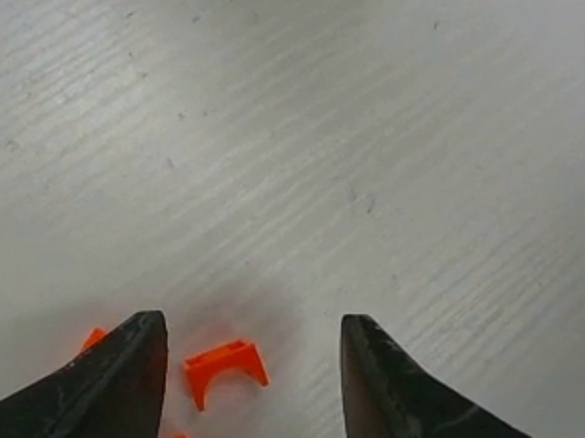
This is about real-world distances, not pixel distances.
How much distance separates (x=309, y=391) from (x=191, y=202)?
51 mm

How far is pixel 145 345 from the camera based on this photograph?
4.98 inches

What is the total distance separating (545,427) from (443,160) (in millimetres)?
71

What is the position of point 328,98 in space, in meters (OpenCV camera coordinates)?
(0.009, -0.029, 0.180)

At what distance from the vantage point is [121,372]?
0.109 meters

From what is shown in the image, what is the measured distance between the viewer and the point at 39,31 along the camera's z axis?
0.549ft

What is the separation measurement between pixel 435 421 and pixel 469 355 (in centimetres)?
9.6

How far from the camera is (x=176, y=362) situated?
16.6cm

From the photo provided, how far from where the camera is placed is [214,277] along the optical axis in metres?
0.170

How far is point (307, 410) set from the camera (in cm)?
17.1

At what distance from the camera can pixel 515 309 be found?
184mm

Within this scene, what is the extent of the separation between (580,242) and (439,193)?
4.0cm

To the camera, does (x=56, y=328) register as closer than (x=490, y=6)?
Yes

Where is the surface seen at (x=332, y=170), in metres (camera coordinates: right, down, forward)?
(0.009, -0.011, 0.178)

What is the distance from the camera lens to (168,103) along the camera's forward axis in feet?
0.563

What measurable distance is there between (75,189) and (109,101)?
0.021 m

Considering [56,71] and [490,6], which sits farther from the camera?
[490,6]

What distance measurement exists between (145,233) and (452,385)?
0.267 feet

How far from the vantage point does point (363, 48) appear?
0.182 meters

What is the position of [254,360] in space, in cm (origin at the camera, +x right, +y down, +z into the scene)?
(-0.8, 3.1, 16.4)

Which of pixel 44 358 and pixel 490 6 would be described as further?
pixel 490 6
